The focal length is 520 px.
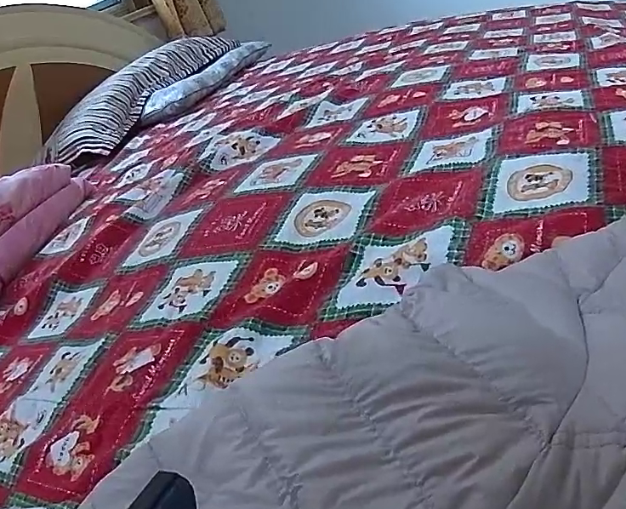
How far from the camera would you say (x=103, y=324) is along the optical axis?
1.509 feet

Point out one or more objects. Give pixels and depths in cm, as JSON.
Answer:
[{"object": "striped pillow", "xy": [126, 89], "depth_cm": 119.7}]

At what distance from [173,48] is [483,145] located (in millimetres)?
1131

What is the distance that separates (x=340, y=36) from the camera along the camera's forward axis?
7.110ft

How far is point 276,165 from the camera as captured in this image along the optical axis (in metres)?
0.605

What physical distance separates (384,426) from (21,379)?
403 mm

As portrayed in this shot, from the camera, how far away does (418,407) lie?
0.643 ft

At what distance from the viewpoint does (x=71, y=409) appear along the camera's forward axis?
14.28 inches

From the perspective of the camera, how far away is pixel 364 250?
401 mm

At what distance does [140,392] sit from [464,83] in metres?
0.551

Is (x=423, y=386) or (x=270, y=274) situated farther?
(x=270, y=274)

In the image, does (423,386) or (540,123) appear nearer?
(423,386)

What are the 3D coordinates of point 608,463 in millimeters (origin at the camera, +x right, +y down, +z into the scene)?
(96, 68, 143)

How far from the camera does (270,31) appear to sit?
2258mm

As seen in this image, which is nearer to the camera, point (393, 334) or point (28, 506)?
point (393, 334)

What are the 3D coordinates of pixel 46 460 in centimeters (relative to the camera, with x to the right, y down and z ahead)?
(-19.8, 13.7, 32.2)

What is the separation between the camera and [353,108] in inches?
28.19

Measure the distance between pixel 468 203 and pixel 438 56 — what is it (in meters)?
0.538
